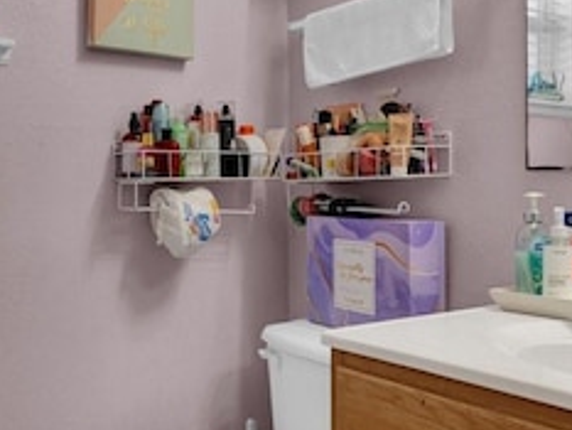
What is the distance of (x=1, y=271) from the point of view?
1543mm

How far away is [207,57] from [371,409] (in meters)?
1.19

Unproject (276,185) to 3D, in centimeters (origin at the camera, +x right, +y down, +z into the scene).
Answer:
(-4, -8, 206)

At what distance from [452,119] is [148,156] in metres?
0.73

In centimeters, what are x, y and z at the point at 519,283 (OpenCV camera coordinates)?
(44, 14, 139)

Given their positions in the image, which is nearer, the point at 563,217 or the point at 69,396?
the point at 563,217

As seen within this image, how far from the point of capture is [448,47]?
1.57 metres

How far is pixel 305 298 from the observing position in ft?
6.61

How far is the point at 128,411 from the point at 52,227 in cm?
53

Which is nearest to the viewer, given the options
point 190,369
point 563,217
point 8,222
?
point 563,217

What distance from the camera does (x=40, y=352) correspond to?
1602 millimetres

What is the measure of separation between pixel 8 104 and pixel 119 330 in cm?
63

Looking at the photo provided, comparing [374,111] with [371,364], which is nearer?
[371,364]

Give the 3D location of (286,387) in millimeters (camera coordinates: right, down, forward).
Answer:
(-9, 419, 1659)

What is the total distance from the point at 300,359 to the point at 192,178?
524mm

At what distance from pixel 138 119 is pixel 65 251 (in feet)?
1.27

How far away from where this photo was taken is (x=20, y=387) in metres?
1.57

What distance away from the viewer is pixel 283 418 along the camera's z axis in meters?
1.66

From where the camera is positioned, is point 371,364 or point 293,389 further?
point 293,389

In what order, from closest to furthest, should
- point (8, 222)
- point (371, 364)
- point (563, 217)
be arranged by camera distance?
point (371, 364) → point (563, 217) → point (8, 222)

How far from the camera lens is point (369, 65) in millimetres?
1716

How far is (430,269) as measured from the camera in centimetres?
160

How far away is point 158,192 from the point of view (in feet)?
5.70
